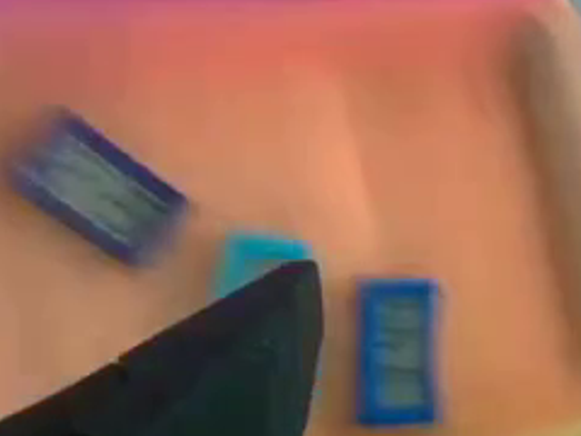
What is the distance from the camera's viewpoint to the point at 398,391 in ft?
1.118

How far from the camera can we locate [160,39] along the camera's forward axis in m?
0.314

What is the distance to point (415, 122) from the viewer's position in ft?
1.244

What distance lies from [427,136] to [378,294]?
0.276 ft

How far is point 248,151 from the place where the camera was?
14.20 inches

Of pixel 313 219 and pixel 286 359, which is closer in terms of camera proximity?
pixel 286 359

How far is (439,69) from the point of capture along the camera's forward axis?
0.385m

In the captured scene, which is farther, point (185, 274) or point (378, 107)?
point (378, 107)

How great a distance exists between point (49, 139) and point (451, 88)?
18.1 centimetres

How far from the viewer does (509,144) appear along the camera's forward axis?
38.7 cm

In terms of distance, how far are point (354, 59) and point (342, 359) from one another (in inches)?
5.38

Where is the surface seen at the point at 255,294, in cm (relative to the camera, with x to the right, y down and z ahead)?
(-0.4, 0.9, 9.7)

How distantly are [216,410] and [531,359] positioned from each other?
321 millimetres

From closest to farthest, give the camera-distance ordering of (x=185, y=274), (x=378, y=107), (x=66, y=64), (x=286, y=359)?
1. (x=286, y=359)
2. (x=66, y=64)
3. (x=185, y=274)
4. (x=378, y=107)

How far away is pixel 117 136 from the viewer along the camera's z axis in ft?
1.146

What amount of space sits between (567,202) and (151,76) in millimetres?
200

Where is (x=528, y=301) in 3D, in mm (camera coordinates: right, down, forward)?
(116, 42, 375)

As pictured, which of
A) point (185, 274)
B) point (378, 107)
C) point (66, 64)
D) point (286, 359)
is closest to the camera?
point (286, 359)

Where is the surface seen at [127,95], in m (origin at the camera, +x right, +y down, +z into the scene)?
(-0.066, -0.052, 0.351)

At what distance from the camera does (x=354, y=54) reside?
36.5 centimetres

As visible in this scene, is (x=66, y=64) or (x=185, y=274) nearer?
(x=66, y=64)

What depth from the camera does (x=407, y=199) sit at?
37.2cm

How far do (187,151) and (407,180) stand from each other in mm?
100
